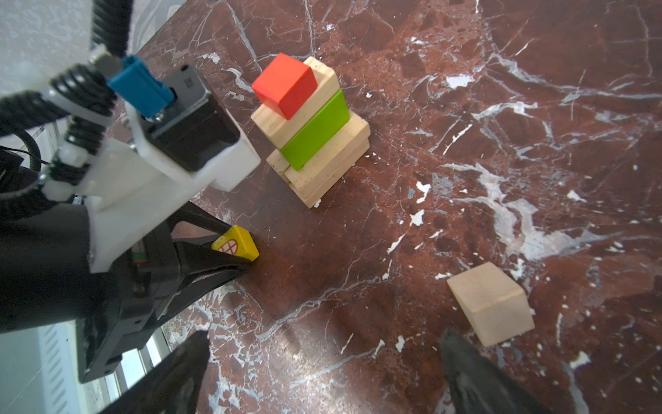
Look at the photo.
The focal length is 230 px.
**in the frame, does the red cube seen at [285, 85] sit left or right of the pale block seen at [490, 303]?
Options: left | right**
left

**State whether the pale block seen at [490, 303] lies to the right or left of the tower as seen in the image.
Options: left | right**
right

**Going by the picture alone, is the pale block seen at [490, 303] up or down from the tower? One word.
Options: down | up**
down

